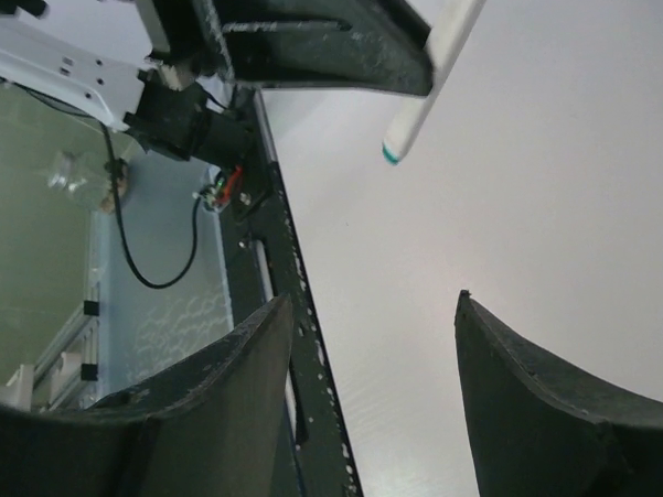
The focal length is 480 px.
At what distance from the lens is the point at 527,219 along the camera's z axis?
316mm

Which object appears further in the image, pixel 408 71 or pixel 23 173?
pixel 23 173

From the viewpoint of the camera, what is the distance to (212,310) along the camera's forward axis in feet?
1.941

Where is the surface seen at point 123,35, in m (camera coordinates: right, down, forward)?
(-0.329, -0.339, 0.791)

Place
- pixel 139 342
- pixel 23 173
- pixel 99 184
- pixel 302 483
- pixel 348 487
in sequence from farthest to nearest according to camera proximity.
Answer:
pixel 23 173
pixel 99 184
pixel 139 342
pixel 302 483
pixel 348 487

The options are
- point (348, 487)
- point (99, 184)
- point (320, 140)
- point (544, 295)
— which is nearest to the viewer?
point (544, 295)

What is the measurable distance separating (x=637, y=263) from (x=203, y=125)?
472mm

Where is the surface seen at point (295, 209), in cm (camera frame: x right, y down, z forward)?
(-3.8, -4.2, 52.3)

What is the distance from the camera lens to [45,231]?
135.1cm

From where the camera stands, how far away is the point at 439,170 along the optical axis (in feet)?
1.265

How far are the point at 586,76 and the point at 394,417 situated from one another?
0.282 m

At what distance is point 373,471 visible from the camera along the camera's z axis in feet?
1.192

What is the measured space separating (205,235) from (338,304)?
0.284 m

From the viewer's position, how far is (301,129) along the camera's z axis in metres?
0.551

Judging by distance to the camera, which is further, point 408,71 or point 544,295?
point 544,295

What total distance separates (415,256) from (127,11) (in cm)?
65.9

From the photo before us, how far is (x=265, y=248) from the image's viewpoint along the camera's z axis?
54.3 cm

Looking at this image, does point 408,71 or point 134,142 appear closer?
point 408,71

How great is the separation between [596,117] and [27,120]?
1.122 metres

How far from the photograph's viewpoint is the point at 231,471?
0.088 metres

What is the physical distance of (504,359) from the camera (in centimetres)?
9.1

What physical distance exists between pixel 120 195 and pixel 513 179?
0.797 m

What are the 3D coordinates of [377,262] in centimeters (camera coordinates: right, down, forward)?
(4.1, 1.3, 41.2)
